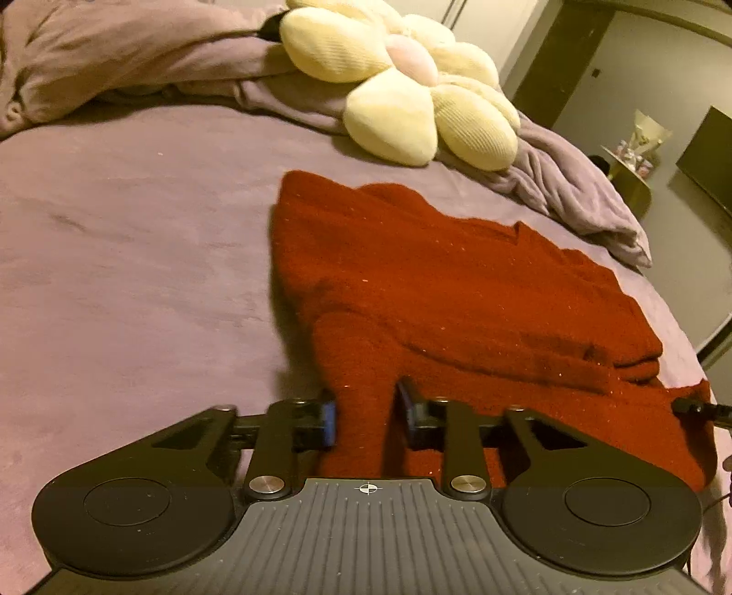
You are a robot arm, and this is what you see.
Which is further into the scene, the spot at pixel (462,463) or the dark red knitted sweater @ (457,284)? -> The dark red knitted sweater @ (457,284).
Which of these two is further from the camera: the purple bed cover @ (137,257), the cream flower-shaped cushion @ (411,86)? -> The cream flower-shaped cushion.
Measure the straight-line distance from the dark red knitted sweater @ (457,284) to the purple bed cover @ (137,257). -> 240 millimetres.
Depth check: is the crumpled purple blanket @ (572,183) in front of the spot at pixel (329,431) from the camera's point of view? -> No.
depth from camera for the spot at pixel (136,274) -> 193 millimetres.
